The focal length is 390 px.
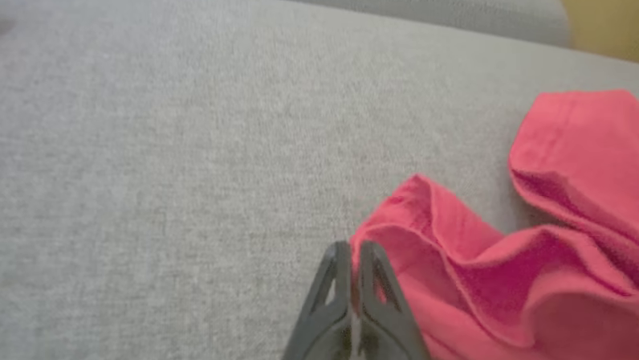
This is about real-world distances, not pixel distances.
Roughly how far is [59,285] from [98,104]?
8.0 centimetres

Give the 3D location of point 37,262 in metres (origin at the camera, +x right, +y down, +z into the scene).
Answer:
(-0.079, 0.023, 0.112)

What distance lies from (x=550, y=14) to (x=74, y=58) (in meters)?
0.557

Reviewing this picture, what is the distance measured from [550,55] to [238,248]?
0.291 metres

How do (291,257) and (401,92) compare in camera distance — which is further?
(401,92)

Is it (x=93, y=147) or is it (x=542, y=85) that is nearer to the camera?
(x=93, y=147)

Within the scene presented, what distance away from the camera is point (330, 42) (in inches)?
9.20

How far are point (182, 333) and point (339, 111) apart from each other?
11.6 cm

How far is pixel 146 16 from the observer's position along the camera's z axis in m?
0.217

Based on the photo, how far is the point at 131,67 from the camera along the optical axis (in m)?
0.182

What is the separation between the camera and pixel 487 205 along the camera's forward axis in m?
0.156

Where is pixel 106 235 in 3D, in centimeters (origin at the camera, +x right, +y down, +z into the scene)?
(-6.4, 1.7, 12.1)

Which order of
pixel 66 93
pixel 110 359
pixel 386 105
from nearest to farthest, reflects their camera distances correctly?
pixel 110 359
pixel 66 93
pixel 386 105

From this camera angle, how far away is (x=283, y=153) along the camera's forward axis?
0.517 feet

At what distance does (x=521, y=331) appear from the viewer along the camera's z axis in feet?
0.337

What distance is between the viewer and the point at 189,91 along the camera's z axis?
176 millimetres

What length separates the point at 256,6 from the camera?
253 millimetres

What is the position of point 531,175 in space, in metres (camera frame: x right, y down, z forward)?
(0.089, -0.002, 0.159)

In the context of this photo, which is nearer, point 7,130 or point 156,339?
point 156,339

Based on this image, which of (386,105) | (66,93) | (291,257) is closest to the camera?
(291,257)

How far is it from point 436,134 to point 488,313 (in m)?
0.098

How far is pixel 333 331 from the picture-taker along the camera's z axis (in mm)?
73

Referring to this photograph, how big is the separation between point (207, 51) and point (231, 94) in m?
0.037
